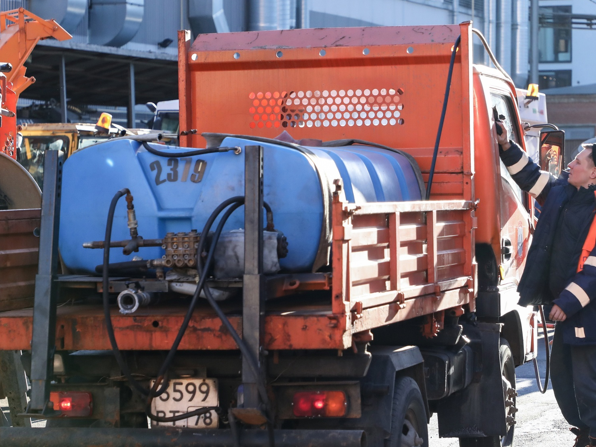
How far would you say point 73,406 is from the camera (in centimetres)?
537

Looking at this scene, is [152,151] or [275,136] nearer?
[152,151]

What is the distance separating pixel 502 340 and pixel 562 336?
37 cm

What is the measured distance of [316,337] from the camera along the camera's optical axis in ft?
15.9

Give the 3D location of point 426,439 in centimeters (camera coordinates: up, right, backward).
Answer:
(-106, 63, -581)

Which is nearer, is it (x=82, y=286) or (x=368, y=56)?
(x=82, y=286)

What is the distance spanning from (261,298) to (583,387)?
9.67ft

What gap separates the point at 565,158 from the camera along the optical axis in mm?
37005

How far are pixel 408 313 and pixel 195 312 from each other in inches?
40.4

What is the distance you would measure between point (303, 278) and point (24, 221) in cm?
137

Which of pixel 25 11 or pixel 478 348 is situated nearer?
pixel 478 348

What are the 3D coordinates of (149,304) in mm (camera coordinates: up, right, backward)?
(-357, -649, -5264)

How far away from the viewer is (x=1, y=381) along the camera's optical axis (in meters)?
8.31

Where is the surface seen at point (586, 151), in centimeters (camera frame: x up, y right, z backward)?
(44, 174, -716)

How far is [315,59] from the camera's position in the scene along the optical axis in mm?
7135

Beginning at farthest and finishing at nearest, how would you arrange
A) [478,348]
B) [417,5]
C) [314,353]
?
[417,5] → [478,348] → [314,353]

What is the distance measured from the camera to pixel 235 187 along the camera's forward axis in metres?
5.32

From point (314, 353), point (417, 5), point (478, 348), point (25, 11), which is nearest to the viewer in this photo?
point (314, 353)

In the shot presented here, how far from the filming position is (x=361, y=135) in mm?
7056

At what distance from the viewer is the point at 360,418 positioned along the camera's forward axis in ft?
17.0

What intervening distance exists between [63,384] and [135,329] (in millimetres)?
546

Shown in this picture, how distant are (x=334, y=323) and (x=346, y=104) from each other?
2552 mm

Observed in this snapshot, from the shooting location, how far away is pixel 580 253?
282 inches
